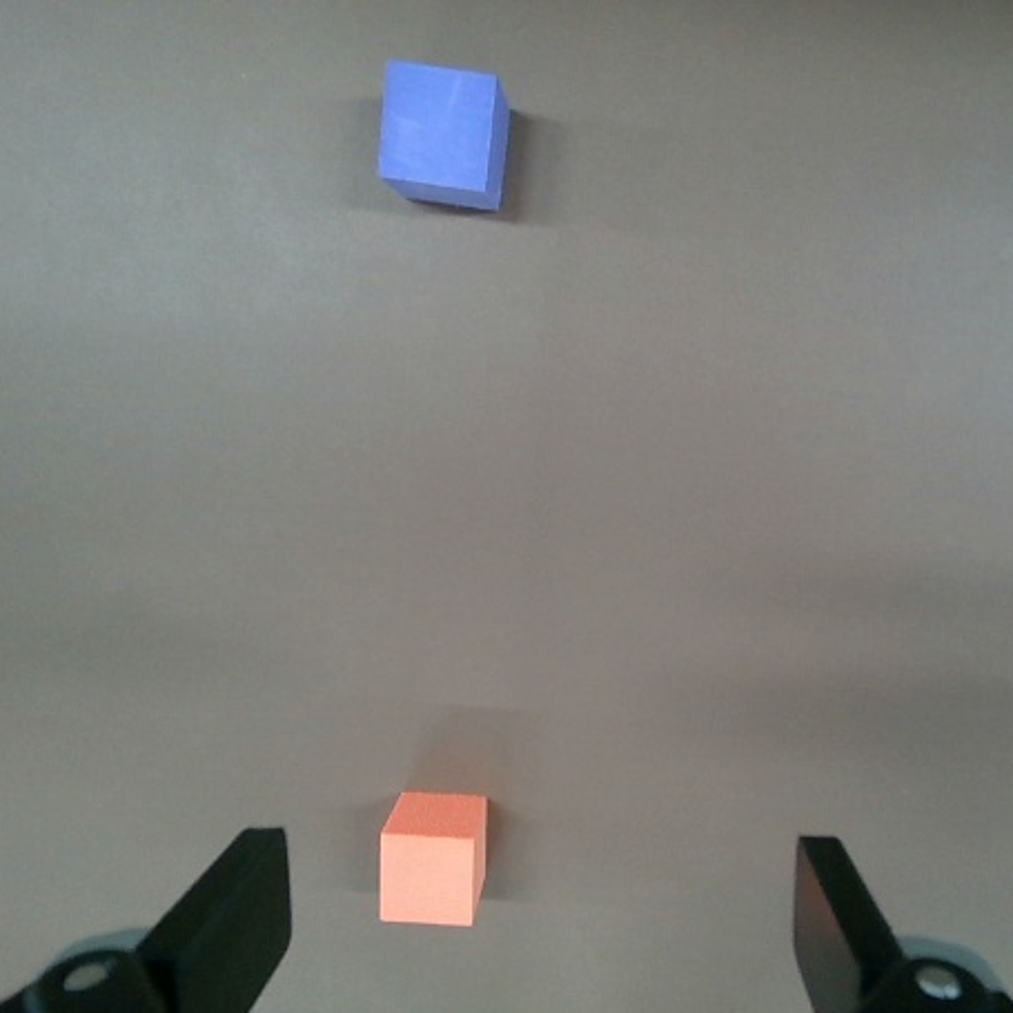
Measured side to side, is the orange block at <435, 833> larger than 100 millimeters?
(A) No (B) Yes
A
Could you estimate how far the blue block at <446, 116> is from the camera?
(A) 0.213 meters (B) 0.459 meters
B
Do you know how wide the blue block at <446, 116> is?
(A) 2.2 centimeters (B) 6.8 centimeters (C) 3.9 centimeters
B
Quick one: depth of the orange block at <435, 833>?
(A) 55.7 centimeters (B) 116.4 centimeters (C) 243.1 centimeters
A
